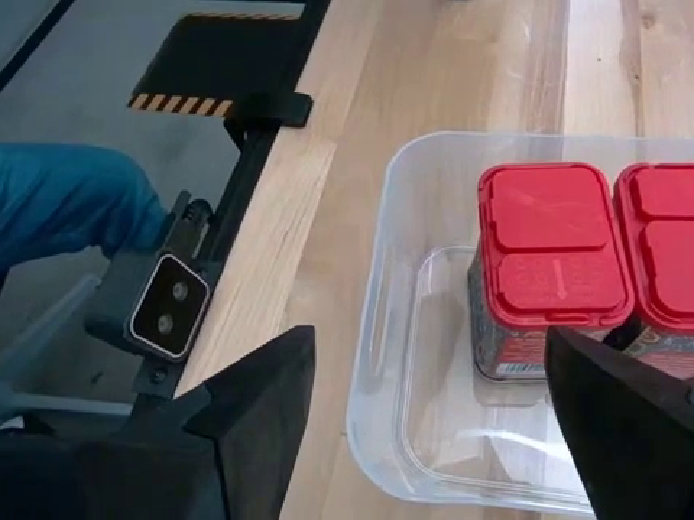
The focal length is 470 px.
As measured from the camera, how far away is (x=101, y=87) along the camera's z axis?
175.6cm

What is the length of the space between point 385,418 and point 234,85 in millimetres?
1587

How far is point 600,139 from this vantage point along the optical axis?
0.883 feet

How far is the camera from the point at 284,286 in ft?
0.88

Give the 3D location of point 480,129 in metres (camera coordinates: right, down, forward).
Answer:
(0.086, -0.083, 0.293)

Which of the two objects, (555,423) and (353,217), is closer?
(555,423)

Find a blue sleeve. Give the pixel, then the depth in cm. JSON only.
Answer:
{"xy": [23, 217], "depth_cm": 71.3}

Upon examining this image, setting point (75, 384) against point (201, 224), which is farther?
point (75, 384)

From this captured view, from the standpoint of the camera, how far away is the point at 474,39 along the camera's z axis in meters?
0.33

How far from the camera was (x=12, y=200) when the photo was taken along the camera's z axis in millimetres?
698

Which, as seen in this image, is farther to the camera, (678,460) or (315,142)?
(315,142)

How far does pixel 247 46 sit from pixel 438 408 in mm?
1743

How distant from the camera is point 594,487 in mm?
81

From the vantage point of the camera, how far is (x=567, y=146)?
0.889 feet

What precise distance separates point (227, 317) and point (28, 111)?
1930mm

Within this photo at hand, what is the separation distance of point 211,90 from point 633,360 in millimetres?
1726

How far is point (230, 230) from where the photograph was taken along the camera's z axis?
293 mm

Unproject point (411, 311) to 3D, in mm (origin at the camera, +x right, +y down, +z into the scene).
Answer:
(34, 27, 246)
